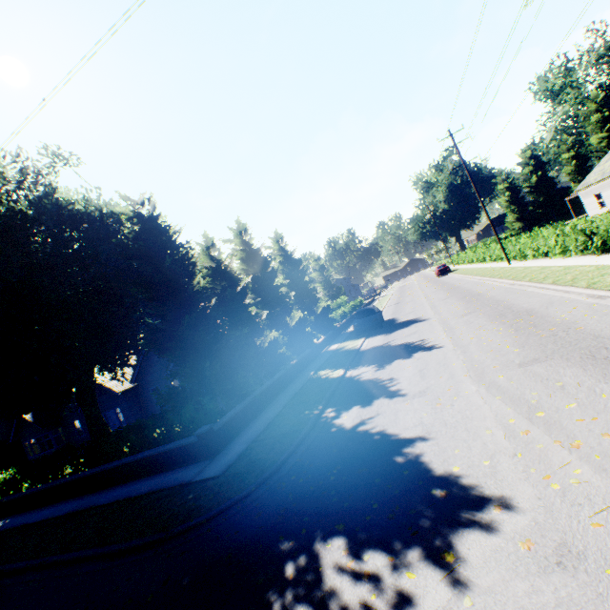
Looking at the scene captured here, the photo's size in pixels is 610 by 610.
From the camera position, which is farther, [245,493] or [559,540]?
[245,493]

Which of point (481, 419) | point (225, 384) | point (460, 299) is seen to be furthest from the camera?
point (460, 299)

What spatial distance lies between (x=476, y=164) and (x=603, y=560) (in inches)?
3154

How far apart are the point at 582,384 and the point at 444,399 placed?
2.45 m

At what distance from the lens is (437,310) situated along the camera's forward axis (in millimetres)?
18859

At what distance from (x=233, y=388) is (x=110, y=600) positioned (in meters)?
7.33

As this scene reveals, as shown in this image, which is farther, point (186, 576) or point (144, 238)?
point (144, 238)

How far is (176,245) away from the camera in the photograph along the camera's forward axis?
13.2m

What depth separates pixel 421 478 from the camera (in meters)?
4.70

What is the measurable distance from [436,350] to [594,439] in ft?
22.7

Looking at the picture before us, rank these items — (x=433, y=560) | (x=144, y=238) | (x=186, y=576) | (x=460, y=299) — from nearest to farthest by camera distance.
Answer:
(x=433, y=560) → (x=186, y=576) → (x=144, y=238) → (x=460, y=299)

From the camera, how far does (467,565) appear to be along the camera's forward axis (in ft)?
10.3

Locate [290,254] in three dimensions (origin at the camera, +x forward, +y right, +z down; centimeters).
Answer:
(2683, -130, -440)

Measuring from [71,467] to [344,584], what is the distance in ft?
45.9

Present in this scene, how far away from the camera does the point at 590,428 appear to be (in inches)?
167

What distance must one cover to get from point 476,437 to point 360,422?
9.97 feet

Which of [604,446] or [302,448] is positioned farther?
[302,448]

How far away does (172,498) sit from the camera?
7.76 metres

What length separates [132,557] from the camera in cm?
608

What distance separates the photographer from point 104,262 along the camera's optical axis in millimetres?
13867

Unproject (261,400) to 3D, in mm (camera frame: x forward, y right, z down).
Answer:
(13039, -1854, 4095)

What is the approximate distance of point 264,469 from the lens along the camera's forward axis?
23.5ft

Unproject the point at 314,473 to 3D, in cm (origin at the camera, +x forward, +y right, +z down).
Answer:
(620, 18, 342)
